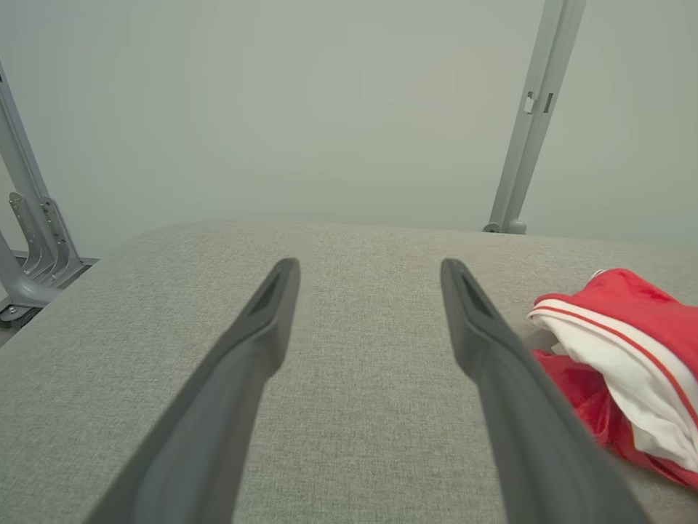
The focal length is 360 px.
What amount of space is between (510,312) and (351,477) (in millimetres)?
189

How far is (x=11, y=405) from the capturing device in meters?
0.234

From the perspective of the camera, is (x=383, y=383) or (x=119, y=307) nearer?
(x=383, y=383)

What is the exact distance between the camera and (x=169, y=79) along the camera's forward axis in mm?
631

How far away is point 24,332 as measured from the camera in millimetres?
295

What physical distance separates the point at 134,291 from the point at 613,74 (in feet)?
2.610

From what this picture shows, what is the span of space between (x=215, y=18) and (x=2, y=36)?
0.399m

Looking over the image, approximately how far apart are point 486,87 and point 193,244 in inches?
21.45

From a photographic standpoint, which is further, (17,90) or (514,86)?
(17,90)

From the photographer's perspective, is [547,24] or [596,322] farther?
[547,24]

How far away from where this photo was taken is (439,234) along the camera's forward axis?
43.1 cm

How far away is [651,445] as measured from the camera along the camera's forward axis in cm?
18.4

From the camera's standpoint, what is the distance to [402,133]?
25.88 inches

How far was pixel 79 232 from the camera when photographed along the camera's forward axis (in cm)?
82.4

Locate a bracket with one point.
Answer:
(33, 233)

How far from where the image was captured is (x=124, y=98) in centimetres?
65.3

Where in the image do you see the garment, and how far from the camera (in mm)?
(694, 364), 185 mm

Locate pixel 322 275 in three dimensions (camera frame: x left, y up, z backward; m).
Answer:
(0.025, -0.013, -0.345)

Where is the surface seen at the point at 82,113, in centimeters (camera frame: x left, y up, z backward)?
(51.2, 28.5, -67.1)
